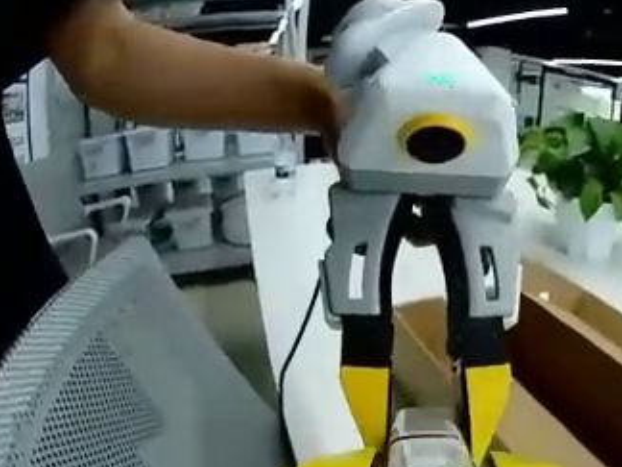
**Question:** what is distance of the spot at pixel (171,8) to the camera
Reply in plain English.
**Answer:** Its depth is about 2.84m.

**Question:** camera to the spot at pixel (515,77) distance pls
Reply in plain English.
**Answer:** Maybe 5.13m.

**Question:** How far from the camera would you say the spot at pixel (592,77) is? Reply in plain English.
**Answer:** 4.64m.

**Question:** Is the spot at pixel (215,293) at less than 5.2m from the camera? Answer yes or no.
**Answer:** yes

